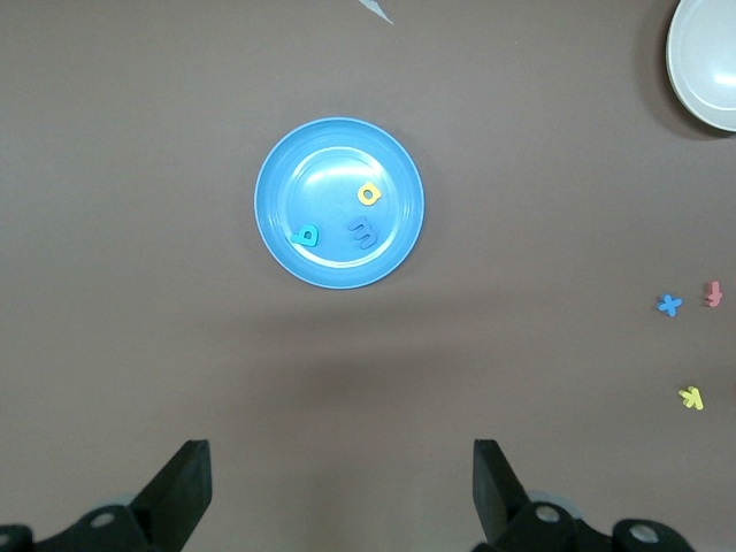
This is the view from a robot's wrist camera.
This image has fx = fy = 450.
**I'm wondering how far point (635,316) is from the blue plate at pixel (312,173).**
approx 17.7 inches

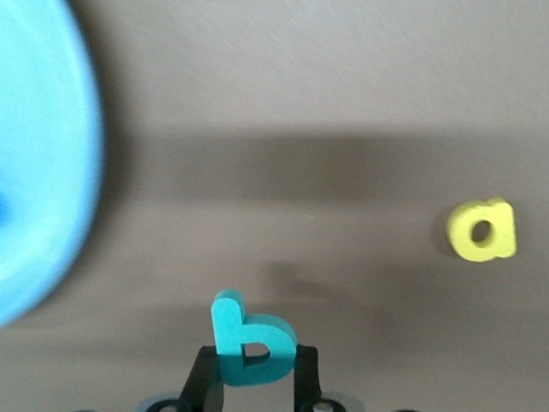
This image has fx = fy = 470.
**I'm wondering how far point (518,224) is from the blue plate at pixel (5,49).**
approx 8.6 inches

